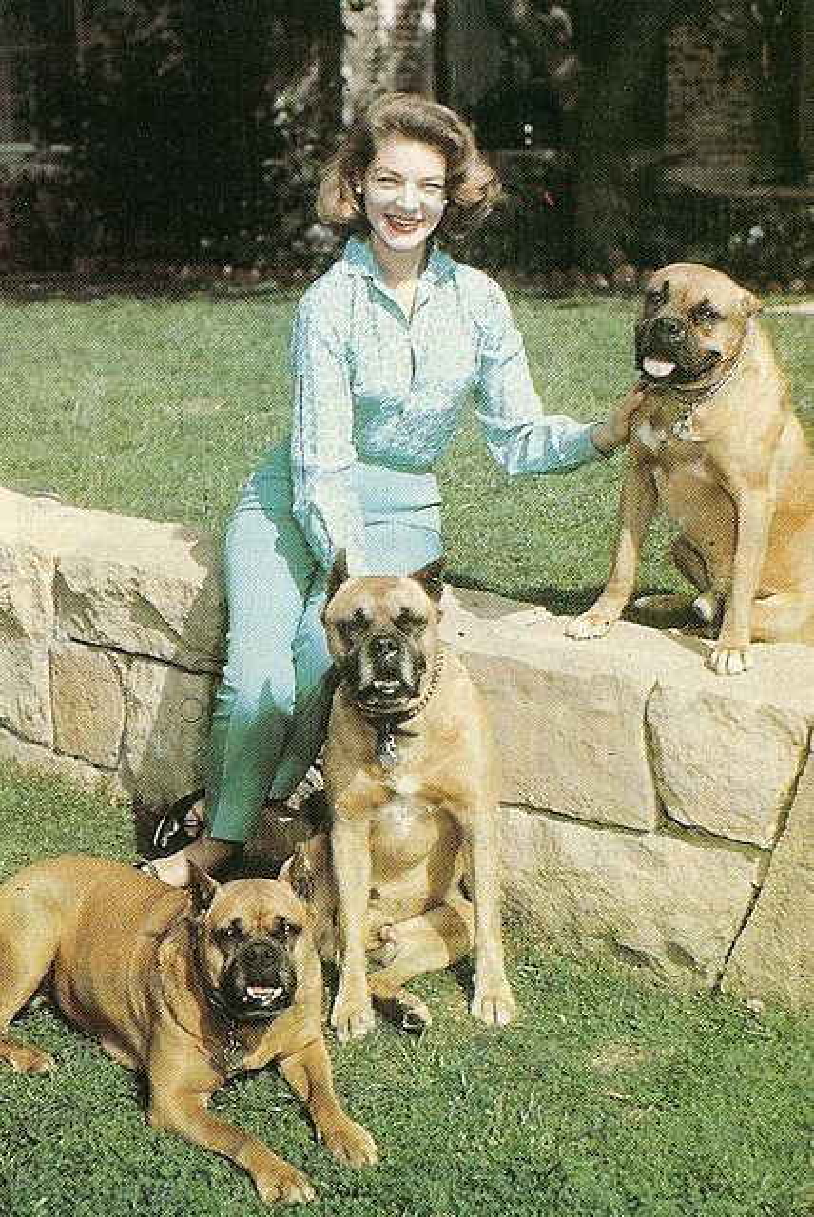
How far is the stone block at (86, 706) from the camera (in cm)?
482.4
